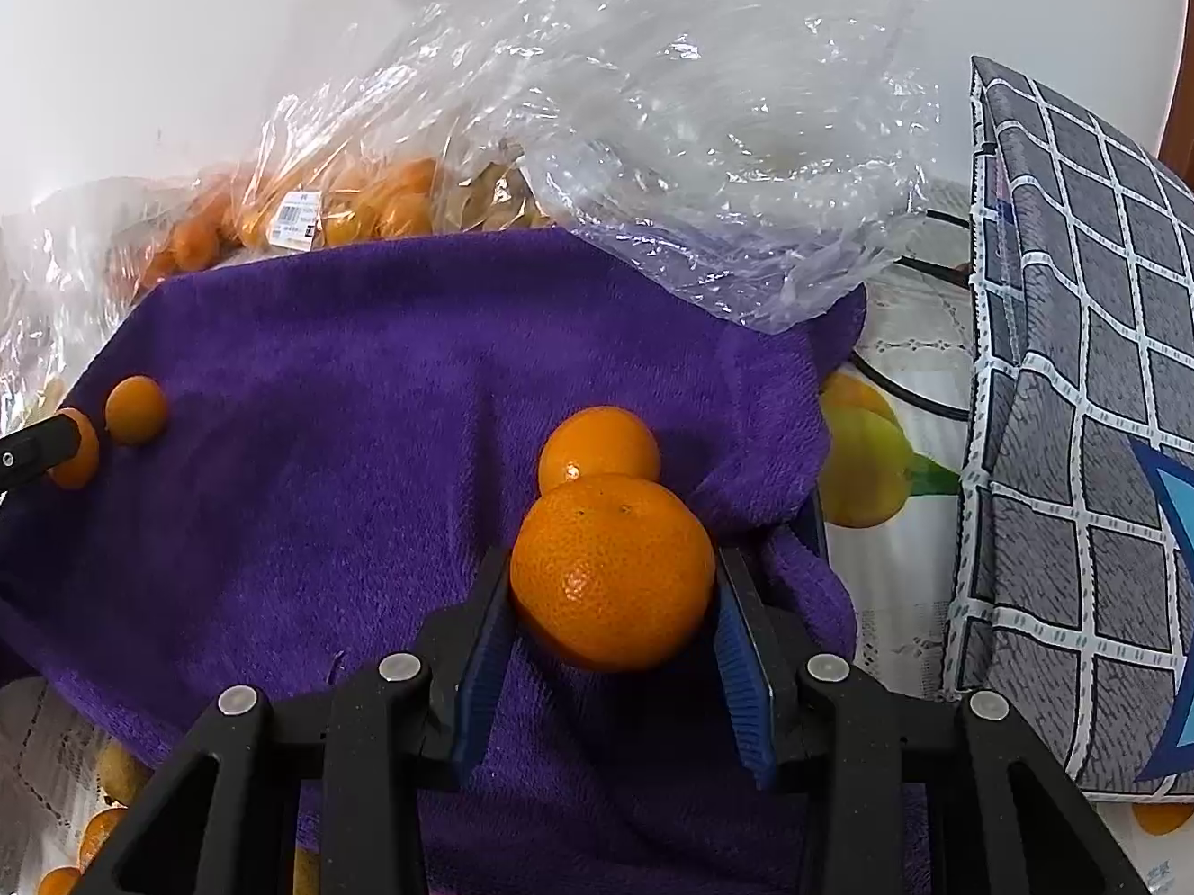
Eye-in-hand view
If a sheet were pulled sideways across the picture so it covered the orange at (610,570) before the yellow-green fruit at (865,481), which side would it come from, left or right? left
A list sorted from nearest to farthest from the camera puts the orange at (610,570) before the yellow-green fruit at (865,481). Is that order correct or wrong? correct
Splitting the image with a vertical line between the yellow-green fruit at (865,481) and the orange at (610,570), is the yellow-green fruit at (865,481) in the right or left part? right
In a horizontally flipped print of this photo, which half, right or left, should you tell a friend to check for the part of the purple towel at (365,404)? right
